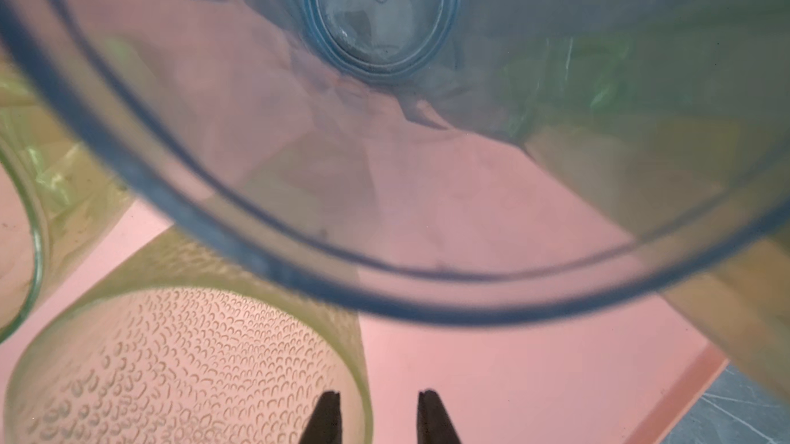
To line the gripper up with the salmon-pink tray located at (565, 396), it needs to move 0.10 m to the right.
In the gripper's forward direction, the gap from the tips to the salmon-pink tray located at (565, 396) measures 0.09 m.
